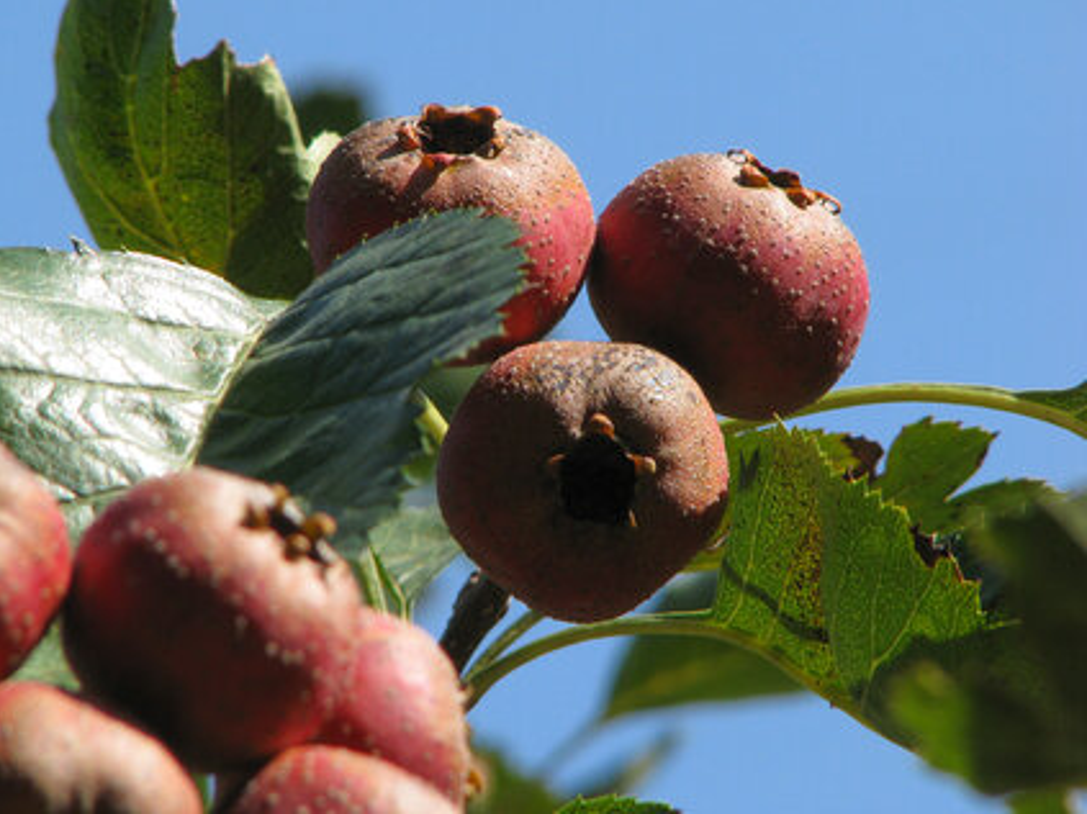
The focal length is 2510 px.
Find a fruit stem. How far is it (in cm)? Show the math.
Location: (589, 635)
Opposite edges: (466, 676), (710, 614)
Span in the image = sqrt((710 - 466)**2 + (676 - 614)**2) = 252 px
True span ~ 1.9 cm
Distance from the camera = focal length * true span / span in the image = 2510 * 1.9 / 252 = 18.9 cm
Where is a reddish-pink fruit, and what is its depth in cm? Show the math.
Location: (212, 614)
Opposite edges: (109, 507), (319, 725)
Span in the image = sqrt((319 - 109)**2 + (725 - 507)**2) = 303 px
True span ~ 1.6 cm
Distance from the camera = focal length * true span / span in the image = 2510 * 1.6 / 303 = 13.3 cm
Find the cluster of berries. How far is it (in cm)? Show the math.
Location: (636, 399)
Opposite edges: (476, 111), (713, 532)
Span in the image = sqrt((713 - 476)**2 + (532 - 111)**2) = 483 px
True span ~ 3.4 cm
Distance from the camera = focal length * true span / span in the image = 2510 * 3.4 / 483 = 17.7 cm
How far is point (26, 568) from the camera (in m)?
0.134
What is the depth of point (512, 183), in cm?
17.7
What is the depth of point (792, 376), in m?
0.180
